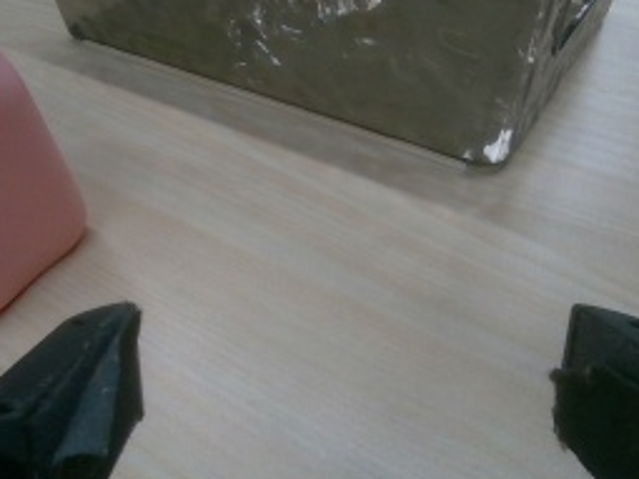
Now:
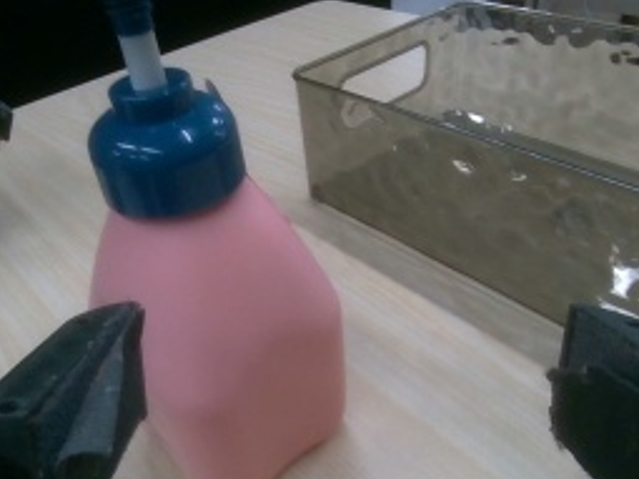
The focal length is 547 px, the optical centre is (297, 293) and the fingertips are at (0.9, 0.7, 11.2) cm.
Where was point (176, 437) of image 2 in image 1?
out of view
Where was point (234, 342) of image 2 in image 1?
out of view
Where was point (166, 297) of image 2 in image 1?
out of view
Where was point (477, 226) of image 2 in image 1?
[235, 32]
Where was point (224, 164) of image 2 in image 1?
out of view
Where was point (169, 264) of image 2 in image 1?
out of view
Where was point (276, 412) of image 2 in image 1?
out of view
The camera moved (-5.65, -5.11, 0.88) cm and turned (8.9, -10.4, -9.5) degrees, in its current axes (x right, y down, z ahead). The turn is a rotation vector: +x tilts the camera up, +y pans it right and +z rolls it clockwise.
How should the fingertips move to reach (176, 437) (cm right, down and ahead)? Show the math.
Match in image 1: out of view, so can't triangulate
Depth by eye ≈ 16.4 cm
Right of the camera = (x − centre x) × depth ÷ focal length = (176 − 297) × 16.4 ÷ 547 = -3.6 cm
Down from the camera = (y − centre y) × depth ÷ focal length = (437 − 293) × 16.4 ÷ 547 = 4.3 cm
From the fingertips = (right, down, depth) − fingertips = (-3.6, 4.3, 16.4) − (0.9, 0.7, 11.2) = (-4.5, 3.6, 5.2) cm
Between the fingers? no
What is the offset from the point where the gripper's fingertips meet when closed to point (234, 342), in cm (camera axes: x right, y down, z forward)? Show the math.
Match in image 1: out of view, so can't triangulate
Depth by eye ≈ 14.7 cm
Right of the camera = (x − centre x) × depth ÷ focal length = (234 − 297) × 14.7 ÷ 547 = -1.7 cm
Down from the camera = (y − centre y) × depth ÷ focal length = (342 − 293) × 14.7 ÷ 547 = 1.3 cm
From the fingertips = (right, down, depth) − fingertips = (-1.7, 1.3, 14.7) − (0.9, 0.7, 11.2) = (-2.6, 0.6, 3.5) cm
Between the fingers? no
